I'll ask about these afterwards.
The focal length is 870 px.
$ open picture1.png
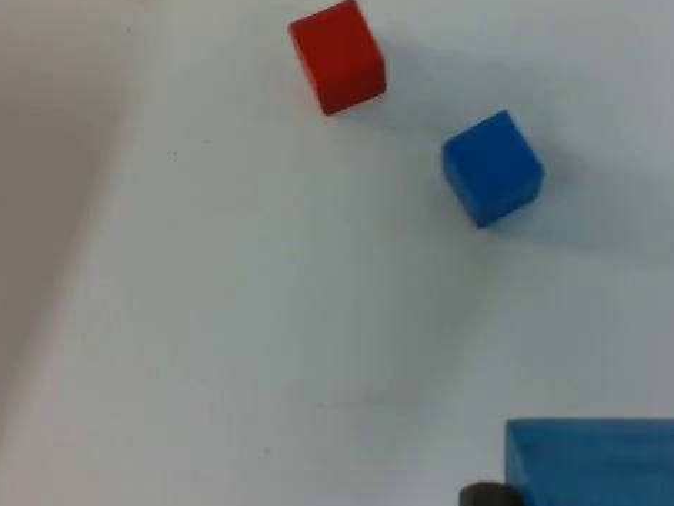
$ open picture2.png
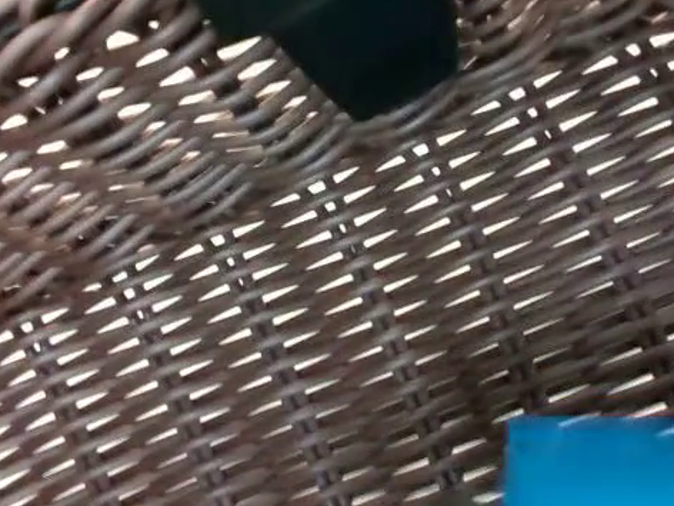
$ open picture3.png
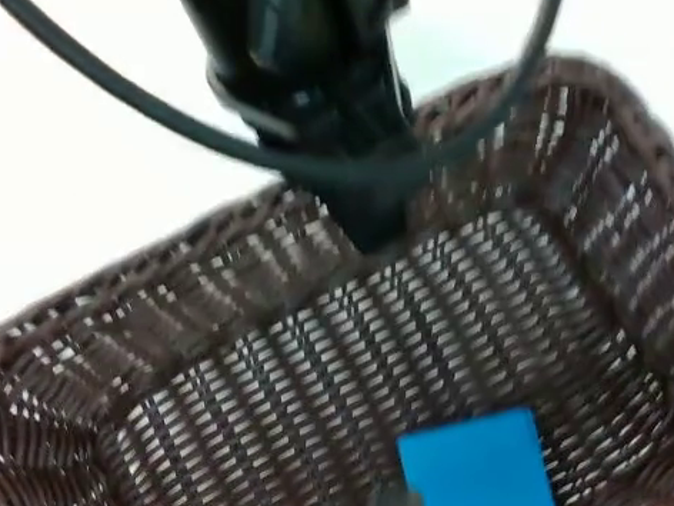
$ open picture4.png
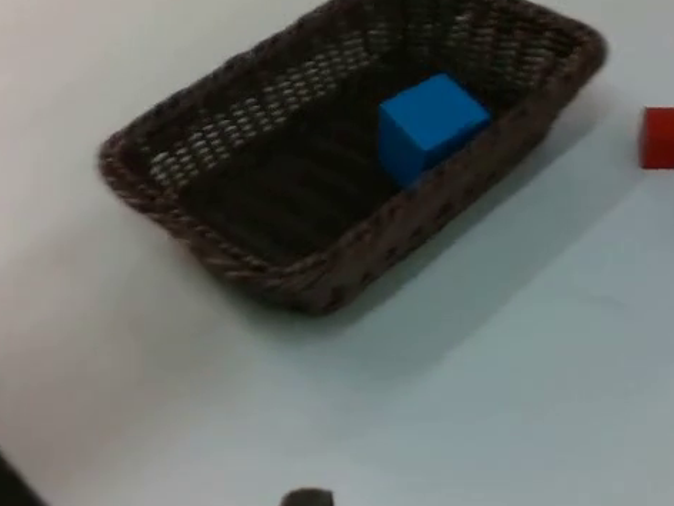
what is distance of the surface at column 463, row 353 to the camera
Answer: ~482 millimetres
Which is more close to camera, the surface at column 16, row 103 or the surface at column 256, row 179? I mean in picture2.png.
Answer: the surface at column 16, row 103
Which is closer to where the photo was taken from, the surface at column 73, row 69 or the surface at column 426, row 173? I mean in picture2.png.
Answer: the surface at column 73, row 69
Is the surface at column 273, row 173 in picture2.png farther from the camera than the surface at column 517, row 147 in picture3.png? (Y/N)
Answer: N
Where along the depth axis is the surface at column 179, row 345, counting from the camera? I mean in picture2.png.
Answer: ~201 millimetres
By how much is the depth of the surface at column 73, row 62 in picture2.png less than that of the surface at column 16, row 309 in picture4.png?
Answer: 373 millimetres
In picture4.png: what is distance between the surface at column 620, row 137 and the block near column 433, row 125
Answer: ~157 millimetres
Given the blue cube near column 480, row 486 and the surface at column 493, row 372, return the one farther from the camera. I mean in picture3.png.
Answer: the surface at column 493, row 372
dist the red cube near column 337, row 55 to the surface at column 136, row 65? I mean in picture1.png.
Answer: ~96 millimetres
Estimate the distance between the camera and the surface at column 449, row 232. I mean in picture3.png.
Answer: ~502 millimetres
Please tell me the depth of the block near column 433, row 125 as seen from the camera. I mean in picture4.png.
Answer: ~524 millimetres
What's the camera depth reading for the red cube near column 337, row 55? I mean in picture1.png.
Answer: ~353 millimetres
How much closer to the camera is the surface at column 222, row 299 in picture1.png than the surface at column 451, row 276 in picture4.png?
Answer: 167 millimetres
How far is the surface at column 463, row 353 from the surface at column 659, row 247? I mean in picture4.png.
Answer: ~145 millimetres
